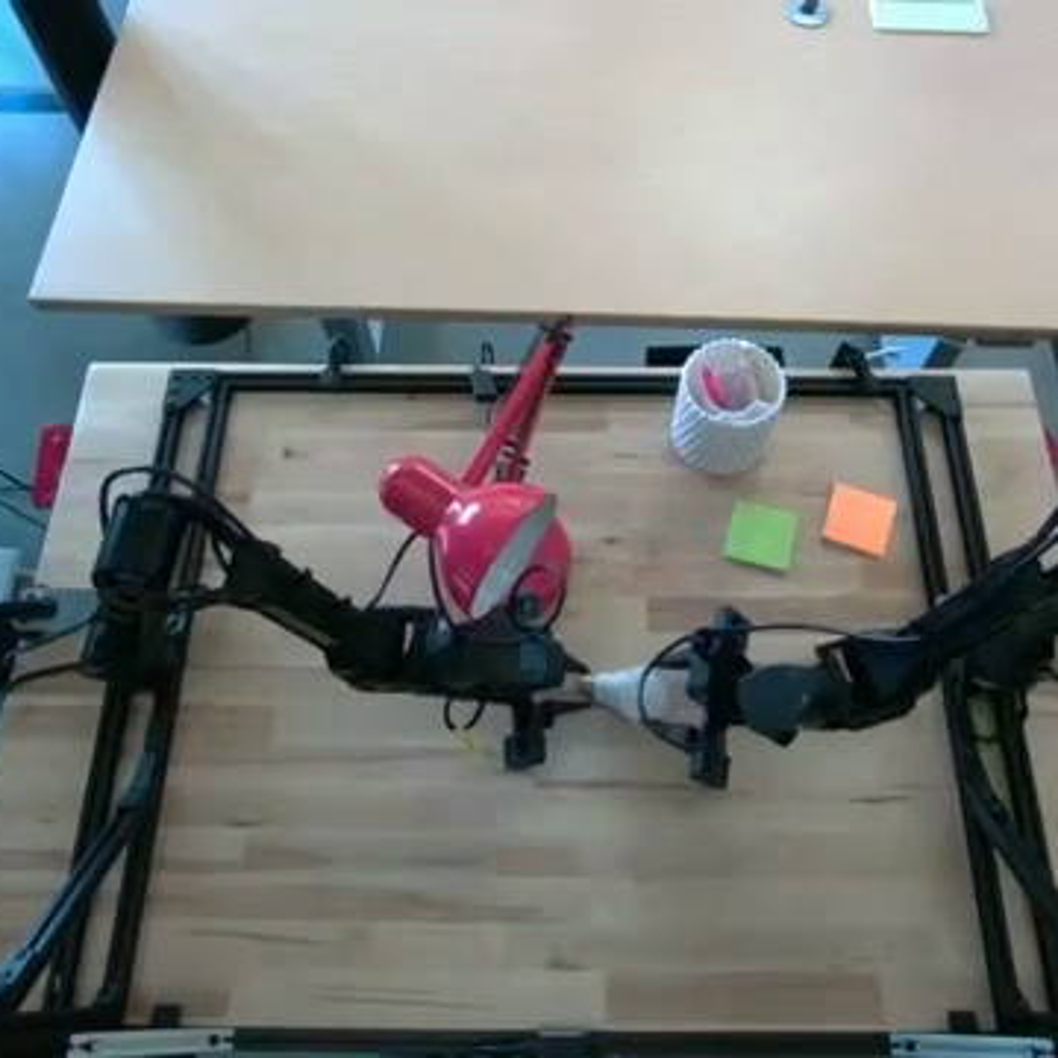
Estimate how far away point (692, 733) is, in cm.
93.8
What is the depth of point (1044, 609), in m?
0.697
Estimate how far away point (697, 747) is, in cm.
91.1
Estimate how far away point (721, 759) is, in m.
0.918
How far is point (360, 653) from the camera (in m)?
0.843
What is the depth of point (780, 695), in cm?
81.8
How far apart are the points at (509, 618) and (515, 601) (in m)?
0.020
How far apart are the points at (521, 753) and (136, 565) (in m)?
0.416
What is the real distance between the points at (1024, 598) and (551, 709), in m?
0.454
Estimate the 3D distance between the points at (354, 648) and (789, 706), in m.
0.386
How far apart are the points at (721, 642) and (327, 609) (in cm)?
40.2
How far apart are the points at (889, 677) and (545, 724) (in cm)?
33.6
